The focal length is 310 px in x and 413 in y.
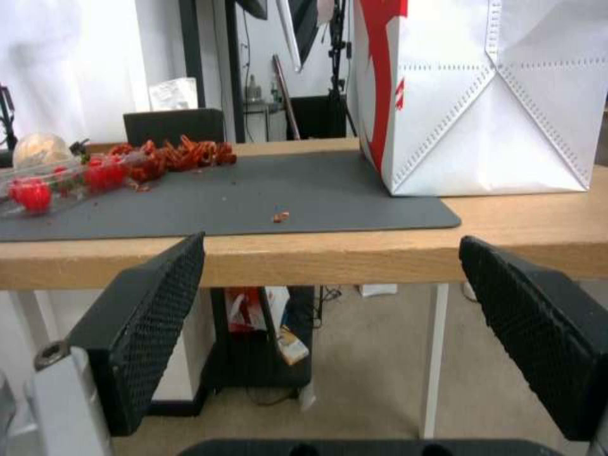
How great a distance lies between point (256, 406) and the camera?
1.17m

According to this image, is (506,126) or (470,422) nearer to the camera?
(506,126)

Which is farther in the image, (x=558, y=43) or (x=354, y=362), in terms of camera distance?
(x=354, y=362)

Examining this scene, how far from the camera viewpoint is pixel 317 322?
1.58 m

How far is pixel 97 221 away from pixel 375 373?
3.823 ft

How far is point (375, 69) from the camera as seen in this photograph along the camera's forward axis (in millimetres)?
364

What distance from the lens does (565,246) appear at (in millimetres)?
217

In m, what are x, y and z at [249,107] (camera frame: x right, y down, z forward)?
(-0.346, -0.553, 1.874)

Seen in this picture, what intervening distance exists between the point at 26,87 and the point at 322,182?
1.00 meters

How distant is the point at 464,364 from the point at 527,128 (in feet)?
3.77

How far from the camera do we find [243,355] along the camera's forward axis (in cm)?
128.5

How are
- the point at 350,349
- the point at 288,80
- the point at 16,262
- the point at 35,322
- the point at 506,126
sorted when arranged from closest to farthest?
the point at 16,262 → the point at 506,126 → the point at 35,322 → the point at 350,349 → the point at 288,80

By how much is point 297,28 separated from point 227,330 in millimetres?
1021

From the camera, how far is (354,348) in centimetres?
139.7

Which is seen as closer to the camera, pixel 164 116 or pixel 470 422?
pixel 164 116

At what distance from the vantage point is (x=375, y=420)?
109.2 cm

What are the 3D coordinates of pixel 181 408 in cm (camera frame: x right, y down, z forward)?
(-46.9, 50.7, 114.4)

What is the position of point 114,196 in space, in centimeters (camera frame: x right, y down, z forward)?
(-26.2, -3.3, 41.7)

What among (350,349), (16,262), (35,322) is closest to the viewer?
(16,262)

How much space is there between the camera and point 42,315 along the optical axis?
0.98 metres

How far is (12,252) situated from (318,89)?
106.77 inches

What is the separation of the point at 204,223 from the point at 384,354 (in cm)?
122.3

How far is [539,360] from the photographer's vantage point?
0.271ft
